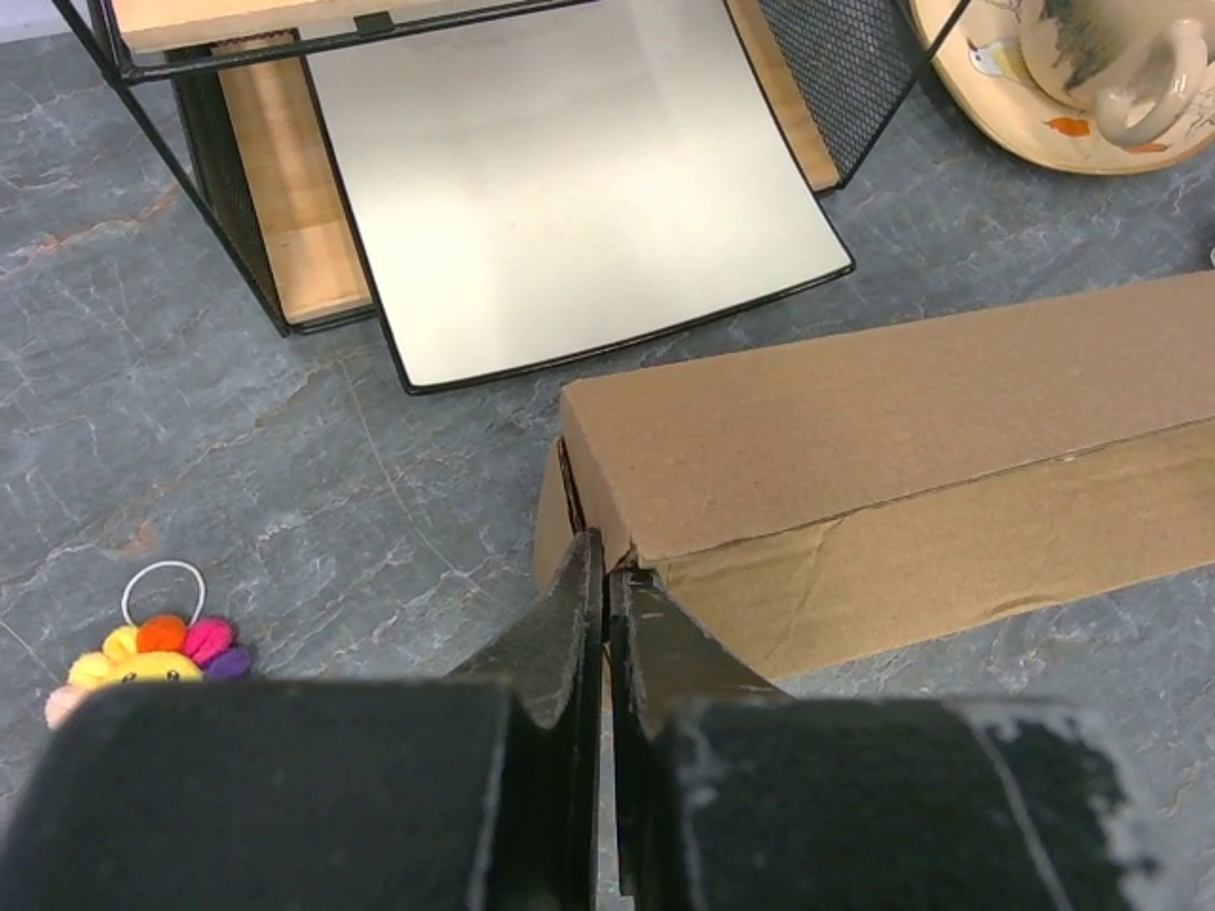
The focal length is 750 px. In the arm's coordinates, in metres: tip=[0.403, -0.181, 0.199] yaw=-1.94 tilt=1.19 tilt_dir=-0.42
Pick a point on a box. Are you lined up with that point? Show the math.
Box: at (845, 498)
Going straight down, the gripper lands at: (610, 551)
Offset right in the picture ≈ 0.041 m
Offset up in the picture ≈ 0.006 m
Picture right, in the arm's axes = (cos(yaw), sin(yaw)) = (cos(-1.94), sin(-1.94)) = (-0.361, -0.933)
Picture up, in the arm's axes = (-sin(yaw), cos(yaw)) = (0.933, -0.361)
Move = offset right × picture right + offset up × picture up = 0.041 × (-0.361, -0.933) + 0.006 × (0.933, -0.361) = (-0.009, -0.040) m
Goal = tip + move = (0.403, -0.181) + (-0.009, -0.040) = (0.394, -0.221) m
Length of the move = √((-0.009)² + (-0.040)²) = 0.041 m
Lined up (within 0.02 m)? 0.041 ≥ 0.02, so no
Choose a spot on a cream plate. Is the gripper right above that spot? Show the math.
Cream plate: at (980, 65)
Going straight down, the gripper lands at: (610, 551)
Offset right in the picture ≈ 0.236 m
Offset up in the picture ≈ 0.320 m
Picture right, in the arm's axes = (cos(yaw), sin(yaw)) = (cos(-1.94), sin(-1.94)) = (-0.361, -0.933)
Picture up, in the arm's axes = (-sin(yaw), cos(yaw)) = (0.933, -0.361)
Move = offset right × picture right + offset up × picture up = 0.236 × (-0.361, -0.933) + 0.320 × (0.933, -0.361) = (0.213, -0.336) m
Goal = tip + move = (0.403, -0.181) + (0.213, -0.336) = (0.616, -0.517) m
Length of the move = √(0.213² + (-0.336)²) = 0.398 m
Lined up (within 0.02 m)? 0.398 ≥ 0.02, so no
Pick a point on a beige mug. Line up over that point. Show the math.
Beige mug: at (1124, 61)
Going straight down, the gripper lands at: (610, 551)
Offset right in the picture ≈ 0.274 m
Offset up in the picture ≈ 0.275 m
Picture right, in the arm's axes = (cos(yaw), sin(yaw)) = (cos(-1.94), sin(-1.94)) = (-0.361, -0.933)
Picture up, in the arm's axes = (-sin(yaw), cos(yaw)) = (0.933, -0.361)
Move = offset right × picture right + offset up × picture up = 0.274 × (-0.361, -0.933) + 0.275 × (0.933, -0.361) = (0.158, -0.355) m
Goal = tip + move = (0.403, -0.181) + (0.158, -0.355) = (0.561, -0.536) m
Length of the move = √(0.158² + (-0.355)²) = 0.389 m
Lined up to begin with (within 0.02 m)? 0.389 ≥ 0.02, so no
